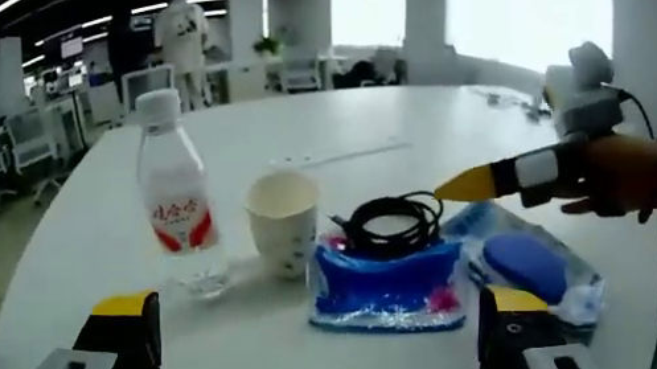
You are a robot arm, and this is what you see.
> Which side of the blue packet at 385,287 would I tap, right or left as seen in the image, to move it farther from the paper cup at 283,224?
left
> Which way, left or right in the camera view, would the blue packet at 385,287 need to slide to close the horizontal gap with the paper cup at 283,224?
left
> Which of the blue packet at 385,287 or the paper cup at 283,224 sits with a smaller gap to the image's upper border?
the paper cup
